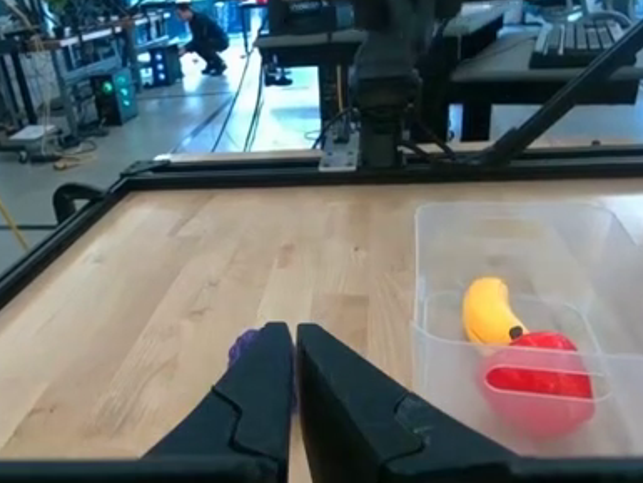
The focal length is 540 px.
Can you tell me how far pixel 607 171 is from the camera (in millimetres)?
718

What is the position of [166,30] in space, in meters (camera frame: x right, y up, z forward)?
(-1.518, 2.050, 5.152)

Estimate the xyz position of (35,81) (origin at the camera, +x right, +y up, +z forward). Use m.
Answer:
(-2.481, 1.400, 4.432)

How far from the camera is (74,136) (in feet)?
14.34

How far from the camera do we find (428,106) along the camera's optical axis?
1079 millimetres

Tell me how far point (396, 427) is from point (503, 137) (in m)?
0.71

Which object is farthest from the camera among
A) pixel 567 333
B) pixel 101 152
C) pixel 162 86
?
pixel 162 86

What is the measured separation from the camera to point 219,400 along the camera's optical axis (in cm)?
7.1

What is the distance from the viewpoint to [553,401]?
299mm

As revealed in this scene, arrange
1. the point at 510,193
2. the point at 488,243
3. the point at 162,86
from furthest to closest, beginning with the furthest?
the point at 162,86 > the point at 510,193 > the point at 488,243

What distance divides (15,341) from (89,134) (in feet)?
15.11

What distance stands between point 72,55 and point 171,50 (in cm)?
101.3

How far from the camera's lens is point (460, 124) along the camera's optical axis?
1.12 m

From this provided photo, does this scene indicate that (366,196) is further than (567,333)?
Yes

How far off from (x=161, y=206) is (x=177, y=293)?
24.3cm

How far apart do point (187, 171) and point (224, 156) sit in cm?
7.7

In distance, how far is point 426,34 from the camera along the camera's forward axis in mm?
358

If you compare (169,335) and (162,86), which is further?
(162,86)

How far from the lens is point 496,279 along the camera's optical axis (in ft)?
1.46

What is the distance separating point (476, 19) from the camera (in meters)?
1.17

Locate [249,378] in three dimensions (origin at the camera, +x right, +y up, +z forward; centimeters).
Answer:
(-1.1, -2.0, 7.8)

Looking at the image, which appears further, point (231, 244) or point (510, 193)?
point (510, 193)

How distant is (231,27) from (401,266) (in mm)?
5212
